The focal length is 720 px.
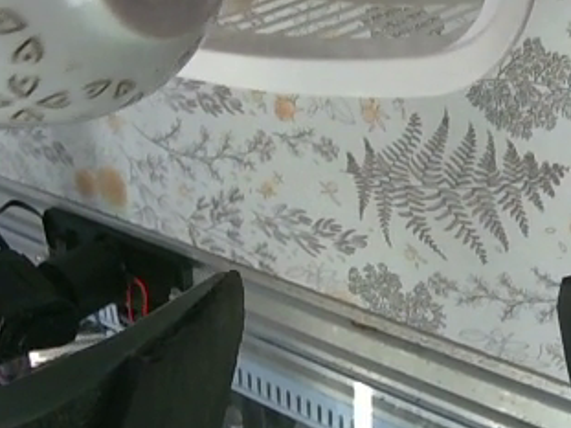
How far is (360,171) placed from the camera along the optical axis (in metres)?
0.499

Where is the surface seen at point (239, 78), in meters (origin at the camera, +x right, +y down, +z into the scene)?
(-0.020, -0.062, 0.328)

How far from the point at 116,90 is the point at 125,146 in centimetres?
47.5

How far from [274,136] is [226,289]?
1.322ft

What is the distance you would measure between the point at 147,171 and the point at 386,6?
313 millimetres

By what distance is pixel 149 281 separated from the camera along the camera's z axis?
27.16 inches

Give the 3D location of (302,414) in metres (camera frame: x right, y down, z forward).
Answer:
(0.016, 0.169, 0.633)

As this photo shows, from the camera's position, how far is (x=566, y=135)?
0.391 m

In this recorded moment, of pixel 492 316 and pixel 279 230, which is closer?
pixel 492 316

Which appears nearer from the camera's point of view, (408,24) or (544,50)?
(544,50)

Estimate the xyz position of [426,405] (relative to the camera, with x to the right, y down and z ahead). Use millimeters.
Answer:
(105, 141, 537)

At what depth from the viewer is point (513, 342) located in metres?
0.467

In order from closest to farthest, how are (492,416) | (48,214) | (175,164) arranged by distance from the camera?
(492,416)
(175,164)
(48,214)

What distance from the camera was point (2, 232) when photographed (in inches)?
33.56

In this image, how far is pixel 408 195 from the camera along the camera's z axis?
0.479 meters

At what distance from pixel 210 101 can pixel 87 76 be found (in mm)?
392

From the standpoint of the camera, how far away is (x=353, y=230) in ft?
1.715

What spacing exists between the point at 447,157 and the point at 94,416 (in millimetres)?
388

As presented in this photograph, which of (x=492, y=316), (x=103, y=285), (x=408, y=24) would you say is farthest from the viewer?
(x=103, y=285)

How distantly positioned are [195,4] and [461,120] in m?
0.277

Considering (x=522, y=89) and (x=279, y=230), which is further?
(x=279, y=230)

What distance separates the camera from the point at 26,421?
7.3 centimetres

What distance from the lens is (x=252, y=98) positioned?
21.26 inches
